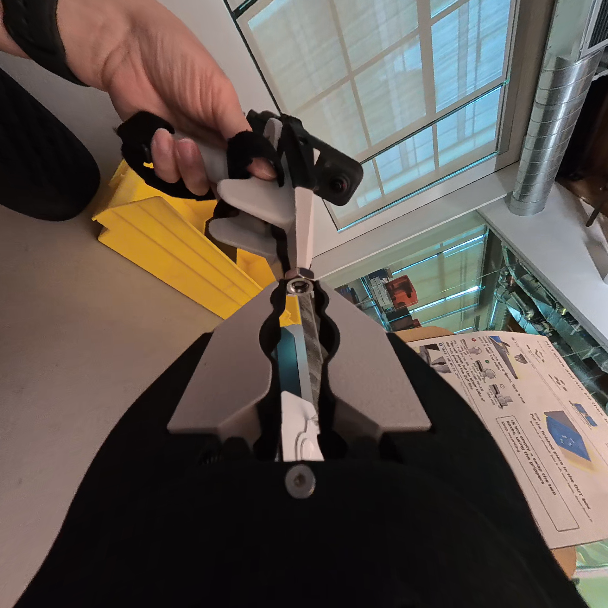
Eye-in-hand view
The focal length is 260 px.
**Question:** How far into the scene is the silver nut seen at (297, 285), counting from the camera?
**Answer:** Maybe 0.150 m.

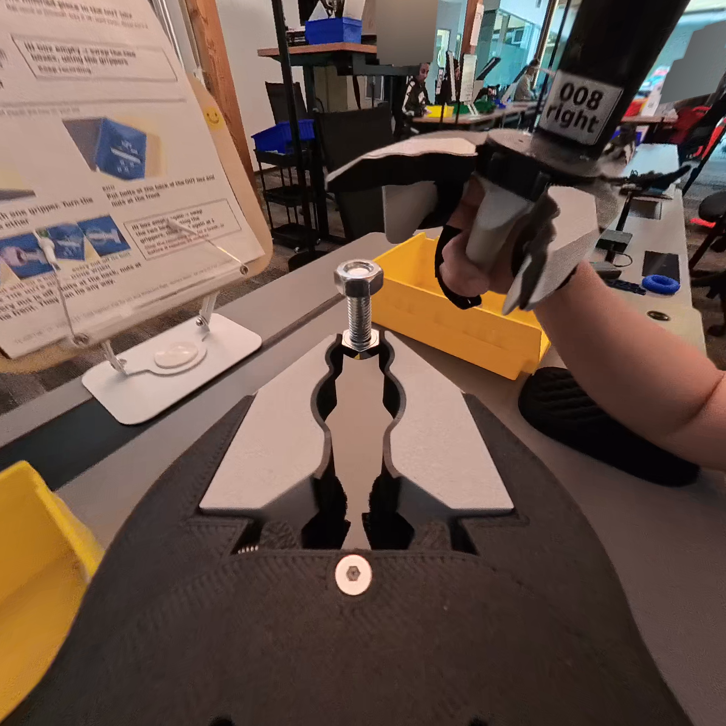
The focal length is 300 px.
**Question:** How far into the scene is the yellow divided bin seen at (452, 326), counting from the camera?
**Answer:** Maybe 0.448 m.

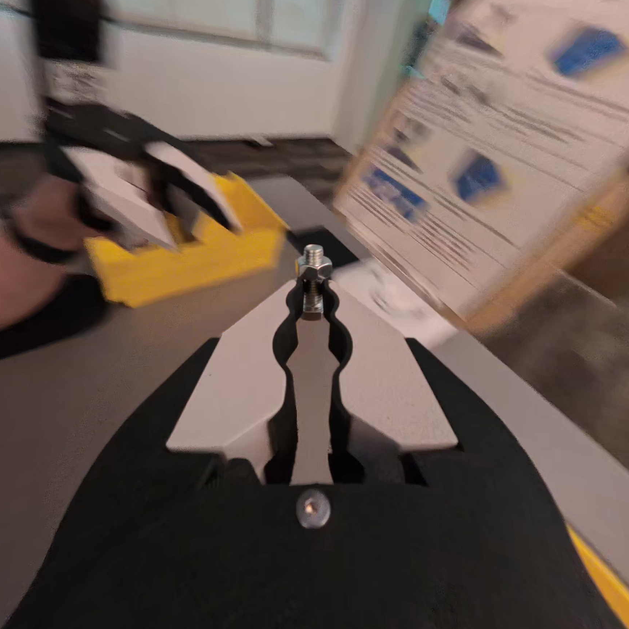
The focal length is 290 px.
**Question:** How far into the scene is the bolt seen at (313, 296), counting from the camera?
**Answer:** Maybe 0.144 m.

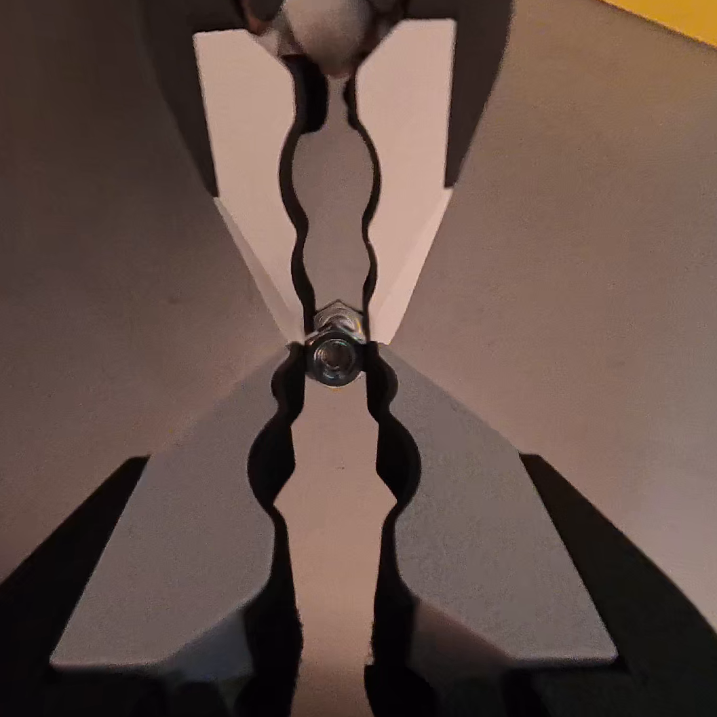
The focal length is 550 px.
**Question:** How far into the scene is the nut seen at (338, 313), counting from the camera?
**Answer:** Maybe 0.165 m.

